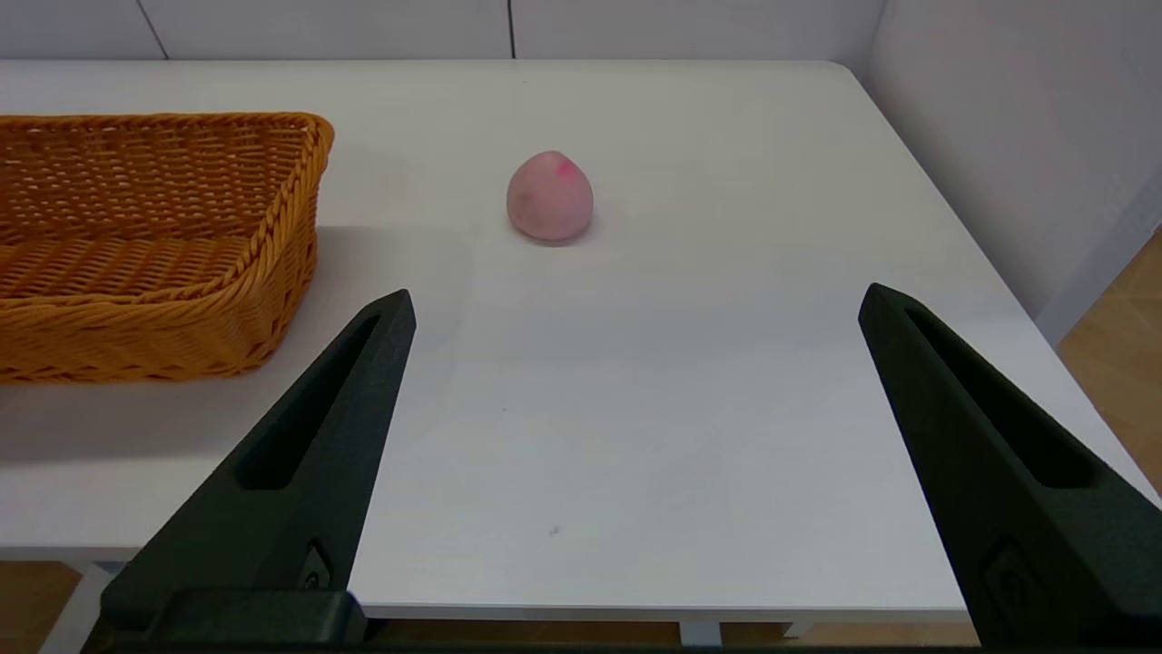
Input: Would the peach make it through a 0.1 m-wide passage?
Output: yep
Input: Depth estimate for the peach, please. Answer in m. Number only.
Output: 0.391
